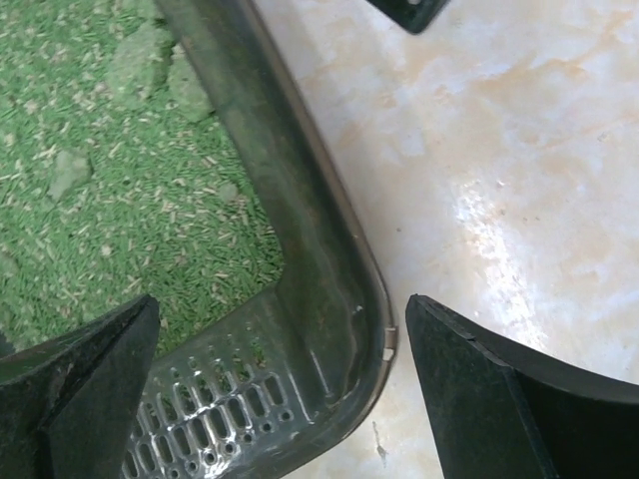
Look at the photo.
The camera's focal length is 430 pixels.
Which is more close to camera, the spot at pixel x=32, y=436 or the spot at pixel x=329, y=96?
the spot at pixel x=32, y=436

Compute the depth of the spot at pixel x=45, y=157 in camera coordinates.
approximately 0.246 metres

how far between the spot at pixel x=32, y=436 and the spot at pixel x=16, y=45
approximately 0.265 metres

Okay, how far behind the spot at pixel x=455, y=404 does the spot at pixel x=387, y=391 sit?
approximately 0.136 metres

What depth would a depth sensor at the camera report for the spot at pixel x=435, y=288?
approximately 0.238 metres

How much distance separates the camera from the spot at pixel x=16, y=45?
approximately 0.247 metres

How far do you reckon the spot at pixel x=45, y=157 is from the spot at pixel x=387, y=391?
approximately 0.242 metres

